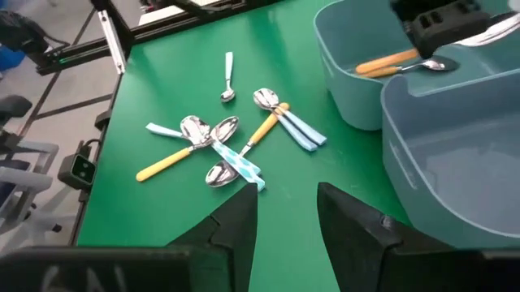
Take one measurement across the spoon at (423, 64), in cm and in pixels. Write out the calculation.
Real size ~ 12.4 cm
Opposite edges: (378, 69), (457, 62)
Size in the image = sqrt((457 - 378)**2 + (69 - 62)**2) = 79 px
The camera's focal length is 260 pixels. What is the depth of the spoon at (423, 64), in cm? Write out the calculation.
Distance from the camera = focal length * real size / size in the image = 260 * 12.4 / 79 = 40.8 cm
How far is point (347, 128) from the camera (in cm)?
39.9
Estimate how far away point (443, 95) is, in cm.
31.0
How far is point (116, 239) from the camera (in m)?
0.374
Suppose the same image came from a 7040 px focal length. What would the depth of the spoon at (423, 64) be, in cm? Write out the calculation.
Distance from the camera = focal length * real size / size in the image = 7040 * 12.4 / 79 = 1105.0 cm
